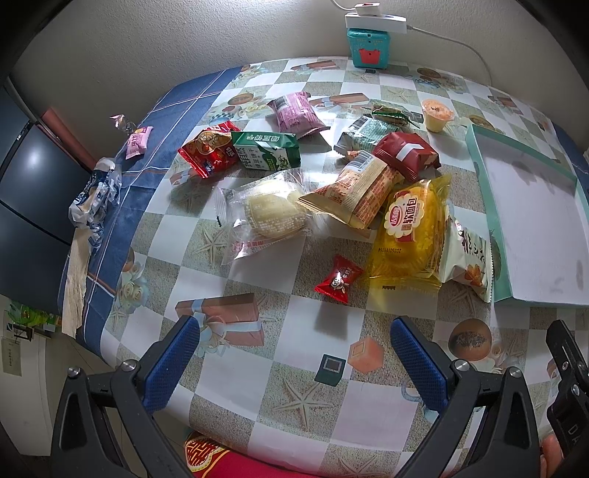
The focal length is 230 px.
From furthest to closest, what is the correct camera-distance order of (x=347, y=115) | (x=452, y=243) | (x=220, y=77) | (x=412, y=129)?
(x=220, y=77)
(x=347, y=115)
(x=412, y=129)
(x=452, y=243)

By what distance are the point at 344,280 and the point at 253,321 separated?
0.285ft

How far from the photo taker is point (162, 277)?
0.233m

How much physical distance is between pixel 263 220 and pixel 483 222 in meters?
0.228

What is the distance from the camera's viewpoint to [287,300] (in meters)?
0.194

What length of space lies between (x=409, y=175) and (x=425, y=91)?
255mm

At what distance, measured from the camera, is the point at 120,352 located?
0.203 m

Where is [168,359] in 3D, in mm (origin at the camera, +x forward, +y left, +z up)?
(73, 50, -42)

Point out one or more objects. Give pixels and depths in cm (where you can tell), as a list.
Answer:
- green carton (267, 151): 21.8 cm
- small red candy (338, 280): 17.4 cm
- teal gadget (367, 48)
- clear bun pack (265, 217)
- pink pack (296, 114): 23.7 cm
- yellow bread pack (410, 235): 14.7 cm

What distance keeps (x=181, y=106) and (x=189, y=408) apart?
1.842 ft

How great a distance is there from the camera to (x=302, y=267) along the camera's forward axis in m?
0.203

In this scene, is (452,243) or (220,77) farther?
(220,77)

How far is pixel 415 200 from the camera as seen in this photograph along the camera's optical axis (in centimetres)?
15.6

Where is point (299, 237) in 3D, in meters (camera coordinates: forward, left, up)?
(0.214, -0.006, 0.015)

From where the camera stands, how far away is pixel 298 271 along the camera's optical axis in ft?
0.662

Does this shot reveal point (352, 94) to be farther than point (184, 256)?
Yes

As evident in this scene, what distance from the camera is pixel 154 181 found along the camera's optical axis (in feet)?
0.989

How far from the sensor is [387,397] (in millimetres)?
144
